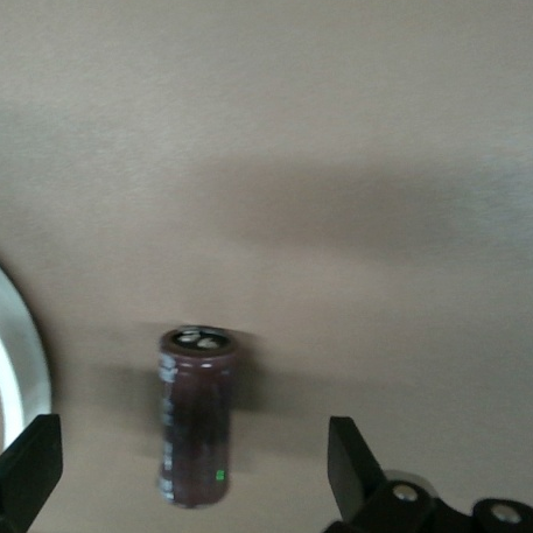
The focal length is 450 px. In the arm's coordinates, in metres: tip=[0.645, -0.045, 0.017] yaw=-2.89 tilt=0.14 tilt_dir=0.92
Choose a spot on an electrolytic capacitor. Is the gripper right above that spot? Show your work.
Electrolytic capacitor: at (194, 418)
Going straight down, the gripper lands at: (194, 440)
Offset right in the image ≈ 0.001 m
Offset up in the image ≈ 0.010 m
Image right, in the arm's axes = (cos(yaw), sin(yaw)) = (cos(-2.89), sin(-2.89)) = (-0.969, -0.249)
Image up, in the arm's axes = (-sin(yaw), cos(yaw)) = (0.249, -0.969)
Move = offset right * image right + offset up * image up = 0.001 * (-0.969, -0.249) + 0.010 * (0.249, -0.969) = (0.002, -0.010) m
Target = tip + move = (0.645, -0.045) + (0.002, -0.010) = (0.647, -0.055) m
Length of the move = sqrt(0.002^2 + (-0.010)^2) = 0.010 m
Lined up (within 0.02 m)? 0.010 < 0.02, so yes
